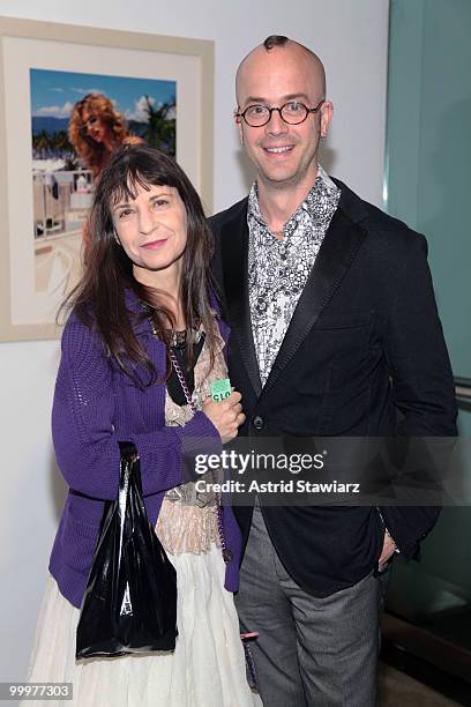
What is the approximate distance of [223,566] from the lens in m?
2.03

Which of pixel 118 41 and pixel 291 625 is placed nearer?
pixel 291 625

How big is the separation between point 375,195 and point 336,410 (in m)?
1.66

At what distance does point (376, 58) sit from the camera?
3453 millimetres

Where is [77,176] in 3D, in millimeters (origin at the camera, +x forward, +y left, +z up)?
(2855, 501, 563)

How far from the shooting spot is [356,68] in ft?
11.2

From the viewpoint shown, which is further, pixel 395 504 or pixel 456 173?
pixel 456 173

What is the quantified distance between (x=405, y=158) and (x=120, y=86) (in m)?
1.18

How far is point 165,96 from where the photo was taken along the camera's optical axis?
2.98 metres

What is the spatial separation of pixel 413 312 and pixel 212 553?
0.71 metres

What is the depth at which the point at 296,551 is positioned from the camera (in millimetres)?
2107

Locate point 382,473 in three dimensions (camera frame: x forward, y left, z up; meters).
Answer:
(2.17, -0.35, -0.29)

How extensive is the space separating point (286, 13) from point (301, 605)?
2102 mm

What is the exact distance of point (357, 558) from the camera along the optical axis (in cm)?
211

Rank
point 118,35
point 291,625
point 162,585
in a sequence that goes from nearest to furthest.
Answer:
point 162,585 → point 291,625 → point 118,35

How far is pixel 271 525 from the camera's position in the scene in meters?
2.11

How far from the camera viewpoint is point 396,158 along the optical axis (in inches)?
138

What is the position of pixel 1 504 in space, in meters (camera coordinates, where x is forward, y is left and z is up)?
(2.87, 0.75, -0.48)

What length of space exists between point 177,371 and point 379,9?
211cm

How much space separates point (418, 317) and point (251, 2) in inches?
63.5

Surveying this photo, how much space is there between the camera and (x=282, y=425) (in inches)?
82.6

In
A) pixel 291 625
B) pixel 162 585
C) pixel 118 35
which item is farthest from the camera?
pixel 118 35

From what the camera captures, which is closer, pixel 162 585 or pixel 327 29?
pixel 162 585
